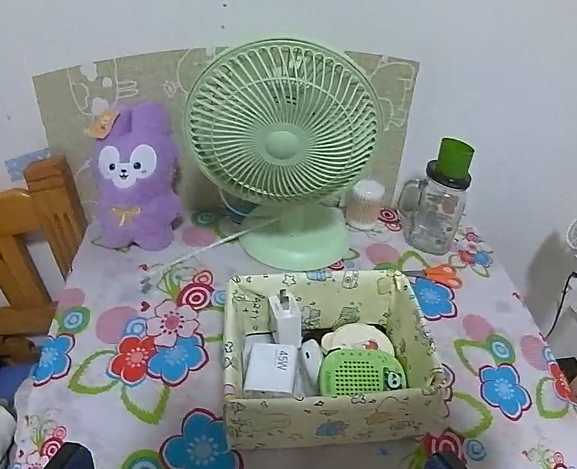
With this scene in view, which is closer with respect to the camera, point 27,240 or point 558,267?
point 27,240

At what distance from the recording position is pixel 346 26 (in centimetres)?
54.0

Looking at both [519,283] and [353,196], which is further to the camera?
[519,283]

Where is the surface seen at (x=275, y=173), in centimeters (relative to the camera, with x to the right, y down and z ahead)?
(-1.3, -6.9, 43.7)

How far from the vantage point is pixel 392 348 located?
416mm

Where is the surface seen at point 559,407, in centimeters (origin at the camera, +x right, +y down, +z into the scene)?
(37.0, 19.9, 39.7)

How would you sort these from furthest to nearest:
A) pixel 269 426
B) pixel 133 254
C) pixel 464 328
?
pixel 133 254, pixel 464 328, pixel 269 426

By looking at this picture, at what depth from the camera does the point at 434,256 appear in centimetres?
62.4

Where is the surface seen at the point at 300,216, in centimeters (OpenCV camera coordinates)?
(1.8, -2.8, 60.0)

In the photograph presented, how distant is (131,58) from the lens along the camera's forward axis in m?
0.52

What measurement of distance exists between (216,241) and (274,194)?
18.8cm

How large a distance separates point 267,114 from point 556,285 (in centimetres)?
99.6

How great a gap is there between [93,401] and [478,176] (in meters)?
0.76

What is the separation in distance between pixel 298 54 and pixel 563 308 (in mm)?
804

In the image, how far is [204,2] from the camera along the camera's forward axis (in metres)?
0.49

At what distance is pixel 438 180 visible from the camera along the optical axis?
56.0 centimetres

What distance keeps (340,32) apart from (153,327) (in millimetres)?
503

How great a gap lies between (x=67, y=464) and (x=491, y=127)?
2.563ft

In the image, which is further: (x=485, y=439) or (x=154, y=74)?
(x=154, y=74)

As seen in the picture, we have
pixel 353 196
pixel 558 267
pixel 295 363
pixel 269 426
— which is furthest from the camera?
pixel 558 267

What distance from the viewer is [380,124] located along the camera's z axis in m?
0.42

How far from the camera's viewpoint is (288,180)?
17.44 inches

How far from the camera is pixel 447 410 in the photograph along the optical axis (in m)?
0.39
